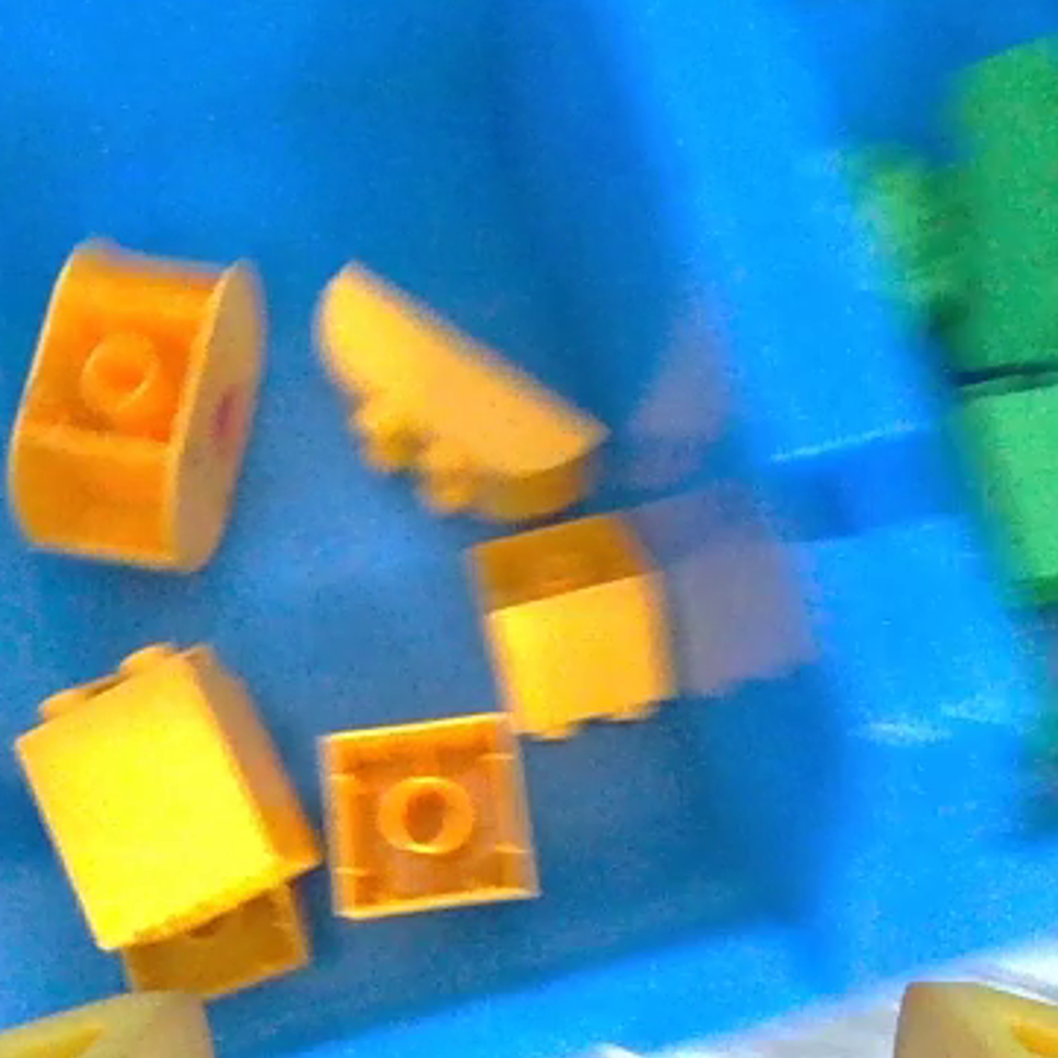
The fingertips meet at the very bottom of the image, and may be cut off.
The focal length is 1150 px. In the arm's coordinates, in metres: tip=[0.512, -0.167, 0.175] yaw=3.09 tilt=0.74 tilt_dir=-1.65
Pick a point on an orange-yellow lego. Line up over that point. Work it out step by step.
Orange-yellow lego: pixel (139, 405)
Spot straight below the gripper: (534, 1010)
Offset right in the image ≈ -0.074 m
Offset up in the image ≈ 0.108 m
Image right, in the arm's axes = (cos(yaw), sin(yaw)) = (cos(3.09), sin(3.09)) = (-0.999, 0.052)
Image up, in the arm's axes = (-sin(yaw), cos(yaw)) = (-0.052, -0.999)
Move = offset right × image right + offset up × image up = -0.074 × (-0.999, 0.052) + 0.108 × (-0.052, -0.999) = (0.068, -0.112) m
Goal = tip + move = (0.512, -0.167) + (0.068, -0.112) = (0.580, -0.279) m
Length of the move = √(0.068² + (-0.112)²) = 0.131 m
Lined up before the move (within 0.02 m)? 0.131 ≥ 0.02, so no
